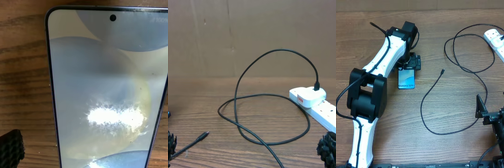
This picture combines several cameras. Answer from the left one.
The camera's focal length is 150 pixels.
Lining up the fingers on the phone at (109, 84) means moving them 0.009 metres right and 0.031 metres up.
Along the tool axis, the phone at (109, 84) sits beyond the tool tip by 0.014 metres.
